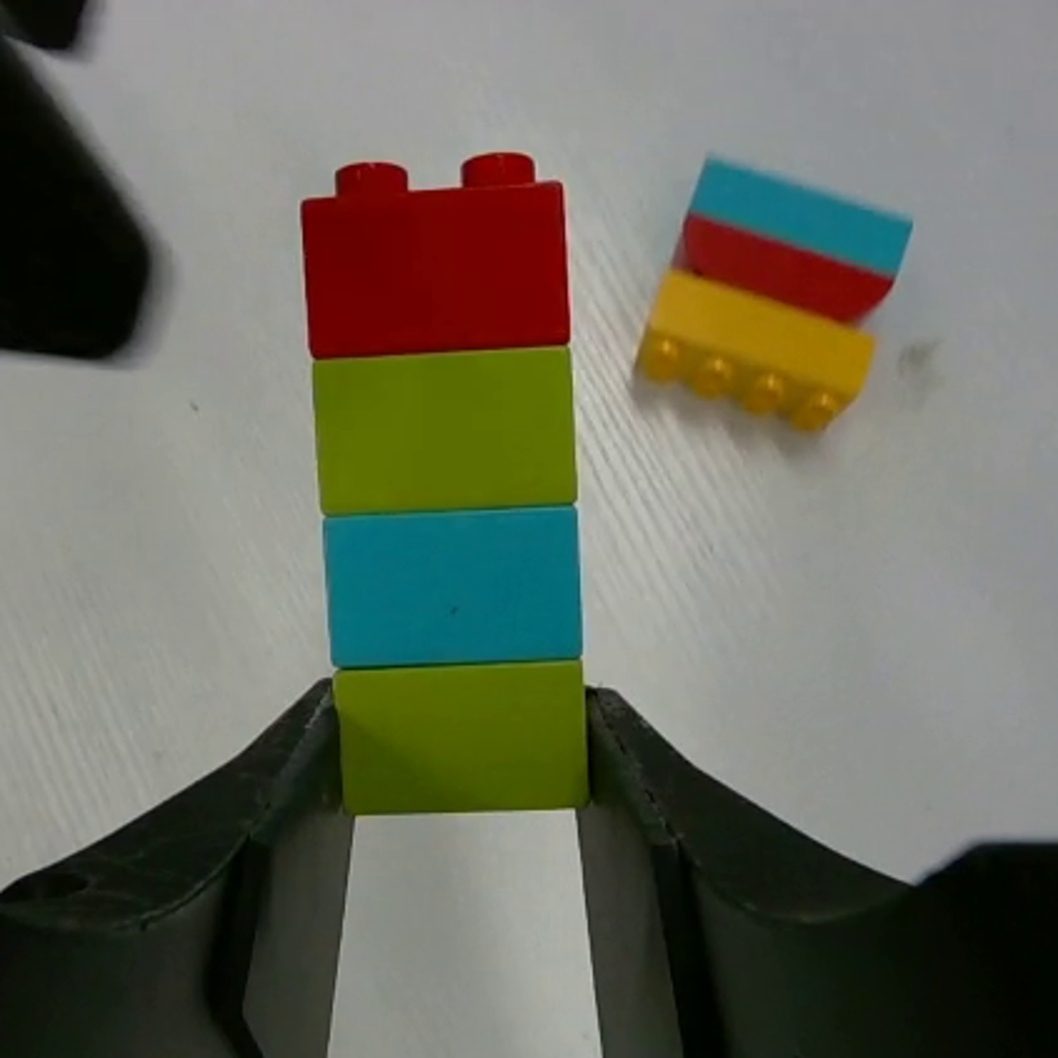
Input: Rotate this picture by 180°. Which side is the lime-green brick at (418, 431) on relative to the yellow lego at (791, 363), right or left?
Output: right
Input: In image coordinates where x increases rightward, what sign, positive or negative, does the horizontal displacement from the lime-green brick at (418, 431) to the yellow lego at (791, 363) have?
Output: positive
